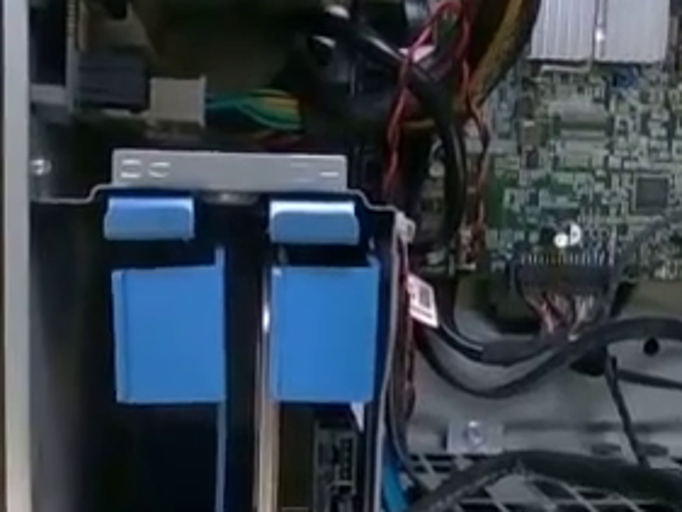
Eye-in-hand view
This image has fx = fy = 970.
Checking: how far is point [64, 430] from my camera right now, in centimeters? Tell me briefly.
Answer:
From the viewpoint of this photo, point [64, 430] is 20.5 centimeters away.
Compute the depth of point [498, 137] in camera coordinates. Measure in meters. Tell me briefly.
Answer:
The estimated depth of point [498, 137] from the camera is 0.325 meters.
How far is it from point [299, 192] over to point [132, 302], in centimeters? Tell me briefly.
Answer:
Point [132, 302] lies at a distance from point [299, 192] of about 3.8 centimeters.
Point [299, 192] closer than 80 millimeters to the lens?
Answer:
no
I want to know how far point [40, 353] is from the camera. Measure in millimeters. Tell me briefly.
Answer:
Point [40, 353] lies at roughly 175 millimeters from the camera.
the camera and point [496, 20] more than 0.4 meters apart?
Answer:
no
